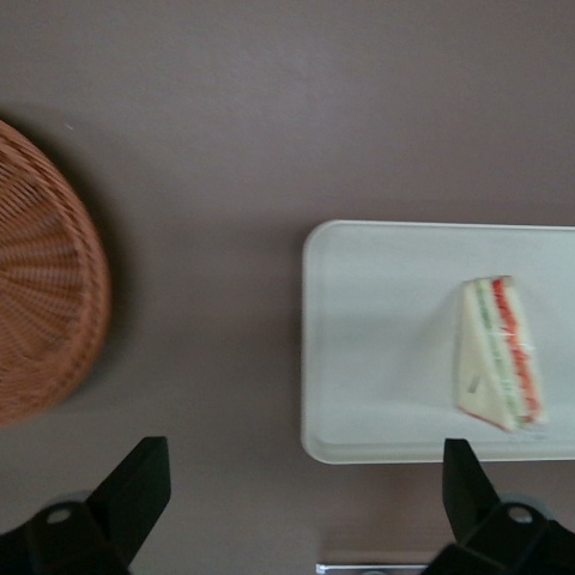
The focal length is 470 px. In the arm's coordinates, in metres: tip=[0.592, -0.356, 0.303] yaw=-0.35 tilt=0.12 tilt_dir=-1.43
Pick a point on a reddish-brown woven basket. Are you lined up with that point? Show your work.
Reddish-brown woven basket: pixel (34, 278)
Where the gripper would land: (312, 266)
Gap right in the picture ~ -0.255 m
Gap up in the picture ~ -0.002 m
Picture right, in the arm's axes = (cos(yaw), sin(yaw)) = (cos(-0.35), sin(-0.35)) = (0.939, -0.343)
Picture up, in the arm's axes = (-sin(yaw), cos(yaw)) = (0.343, 0.939)
Move = gap right * picture right + gap up * picture up = -0.255 * (0.939, -0.343) + (-0.002) * (0.343, 0.939) = (-0.240, 0.086) m
Target = tip + move = (0.592, -0.356) + (-0.240, 0.086) = (0.352, -0.270) m
Length of the move = sqrt((-0.240)**2 + 0.086**2) = 0.255 m
Lined up (within 0.02 m)? 0.255 >= 0.02, so no
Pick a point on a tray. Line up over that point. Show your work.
Tray: pixel (382, 280)
Where the gripper would land: (312, 266)
Gap right in the picture ~ 0.069 m
Gap up in the picture ~ -0.016 m
Picture right, in the arm's axes = (cos(yaw), sin(yaw)) = (cos(-0.35), sin(-0.35)) = (0.939, -0.343)
Picture up, in the arm's axes = (-sin(yaw), cos(yaw)) = (0.343, 0.939)
Move = gap right * picture right + gap up * picture up = 0.069 * (0.939, -0.343) + (-0.016) * (0.343, 0.939) = (0.059, -0.039) m
Target = tip + move = (0.592, -0.356) + (0.059, -0.039) = (0.651, -0.395) m
Length of the move = sqrt(0.059**2 + (-0.039)**2) = 0.071 m
Lined up before moving (within 0.02 m)? 0.071 >= 0.02, so no
